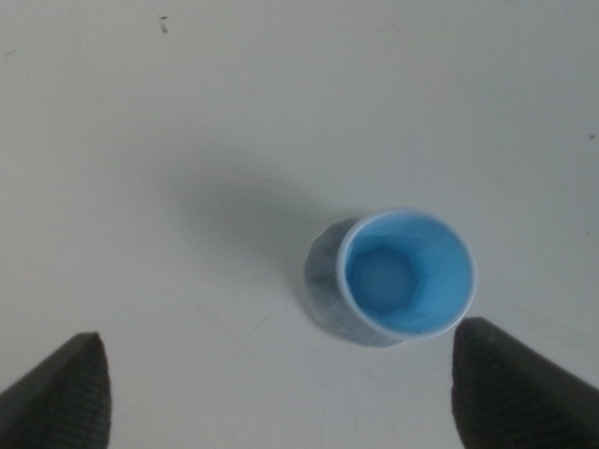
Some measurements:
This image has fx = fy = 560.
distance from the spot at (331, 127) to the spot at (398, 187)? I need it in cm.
6.3 cm
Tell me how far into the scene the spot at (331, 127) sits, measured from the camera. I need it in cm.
39.7 cm
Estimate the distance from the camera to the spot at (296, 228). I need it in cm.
38.1 cm
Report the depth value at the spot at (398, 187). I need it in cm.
39.2 cm
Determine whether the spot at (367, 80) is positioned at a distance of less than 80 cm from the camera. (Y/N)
Y
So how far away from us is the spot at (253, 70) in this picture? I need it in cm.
40.0 cm
